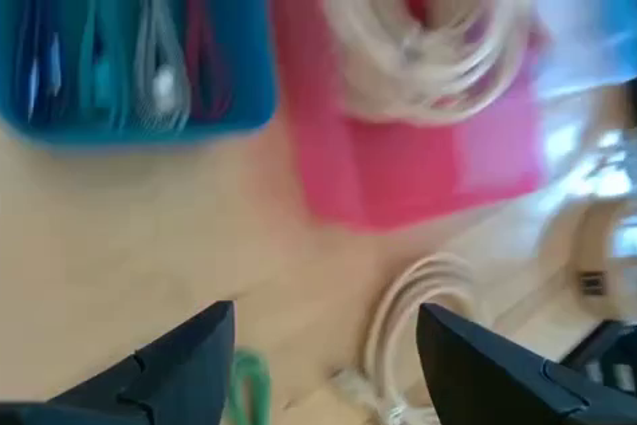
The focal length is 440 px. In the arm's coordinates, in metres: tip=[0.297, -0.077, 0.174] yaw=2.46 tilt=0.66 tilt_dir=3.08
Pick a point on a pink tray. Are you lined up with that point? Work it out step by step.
Pink tray: at (392, 174)
Spot straight below the gripper: (141, 281)
Error right in the picture ≈ 0.201 m
Error up in the picture ≈ 0.084 m
Picture right, in the arm's axes = (cos(yaw), sin(yaw)) = (cos(2.46), sin(2.46)) = (-0.777, 0.630)
Picture up, in the arm's axes = (-sin(yaw), cos(yaw)) = (-0.630, -0.777)
Move = error right × picture right + error up × picture up = 0.201 × (-0.777, 0.630) + 0.084 × (-0.630, -0.777) = (-0.209, 0.061) m
Target = tip + move = (0.297, -0.077) + (-0.209, 0.061) = (0.088, -0.016) m
Length of the move = √((-0.209)² + 0.061²) = 0.218 m
Lined up (within 0.02 m)? 0.218 ≥ 0.02, so no
